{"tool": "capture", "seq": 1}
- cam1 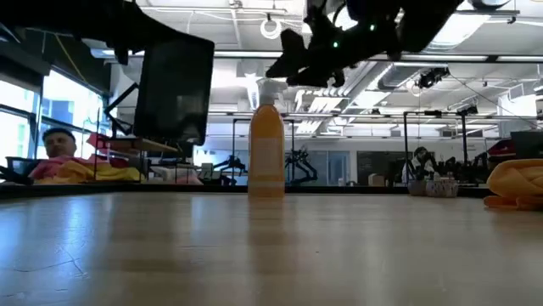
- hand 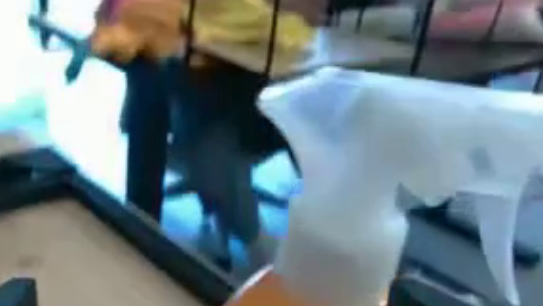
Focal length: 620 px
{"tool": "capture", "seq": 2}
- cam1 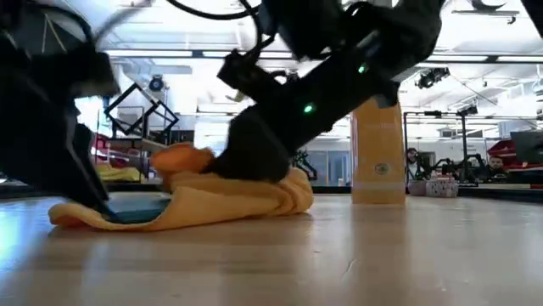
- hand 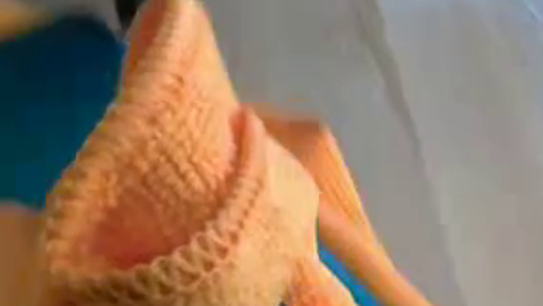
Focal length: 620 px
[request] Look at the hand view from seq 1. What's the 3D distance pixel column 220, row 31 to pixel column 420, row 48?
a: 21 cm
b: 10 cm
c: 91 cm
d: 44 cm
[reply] d
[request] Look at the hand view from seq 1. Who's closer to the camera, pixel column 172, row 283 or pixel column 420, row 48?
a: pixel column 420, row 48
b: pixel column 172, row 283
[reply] b
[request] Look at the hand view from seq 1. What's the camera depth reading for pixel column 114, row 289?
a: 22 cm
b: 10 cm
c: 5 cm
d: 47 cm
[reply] d
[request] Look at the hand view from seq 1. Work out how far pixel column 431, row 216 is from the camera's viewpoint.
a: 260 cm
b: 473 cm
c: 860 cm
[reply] a
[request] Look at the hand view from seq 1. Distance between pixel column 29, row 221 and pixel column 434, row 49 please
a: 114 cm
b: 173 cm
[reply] a
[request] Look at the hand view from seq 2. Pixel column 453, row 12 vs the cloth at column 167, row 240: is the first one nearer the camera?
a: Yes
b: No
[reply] b
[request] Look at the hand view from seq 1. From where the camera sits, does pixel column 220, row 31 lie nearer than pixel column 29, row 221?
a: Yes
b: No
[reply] b
